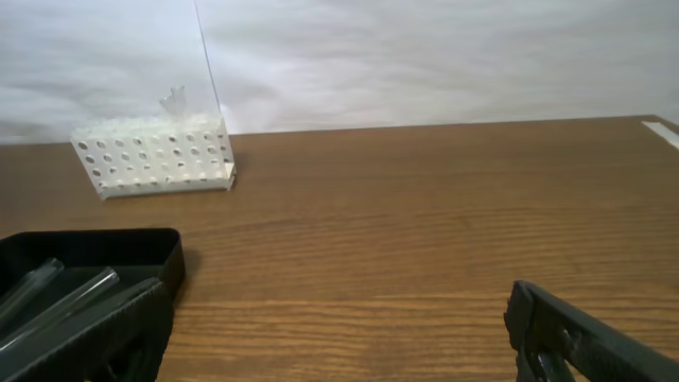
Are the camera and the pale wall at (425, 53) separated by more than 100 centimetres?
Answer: Nope.
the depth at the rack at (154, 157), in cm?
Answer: Its depth is about 45.0 centimetres.
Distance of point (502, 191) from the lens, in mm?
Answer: About 441 millimetres.
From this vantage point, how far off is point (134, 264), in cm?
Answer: Roughly 35.2 centimetres from the viewpoint.
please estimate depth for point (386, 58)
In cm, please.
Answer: 56.4 centimetres or so.
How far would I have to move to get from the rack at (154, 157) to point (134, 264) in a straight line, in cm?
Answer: The distance is about 15.8 centimetres.
